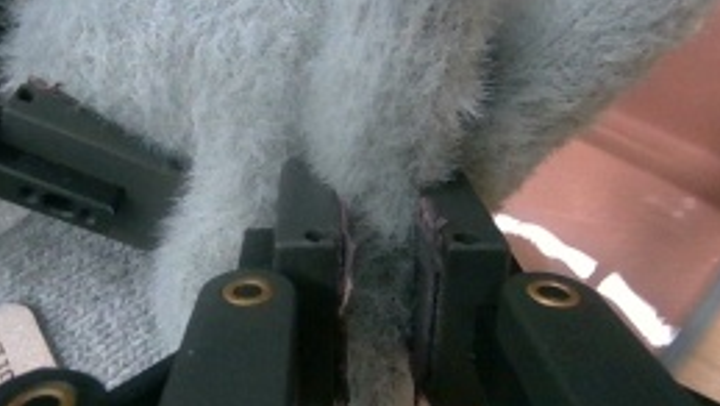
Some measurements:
Input: what is the distance from camera to the tray located at (715, 132) minus the distance to the mitten located at (329, 6)
(in centimeters)
Output: 16.6 centimeters
Input: Q: distance between the mitten located at (329, 6) and the spot at pixel (309, 276), in centimeters?
Output: 3.8 centimeters
Input: Could you estimate how far the spot at pixel (393, 368) is from the camera, in centimeters?
Output: 9.4 centimeters
Input: The spot at pixel (309, 276) or the spot at pixel (718, 187), farther from camera?
Output: the spot at pixel (718, 187)
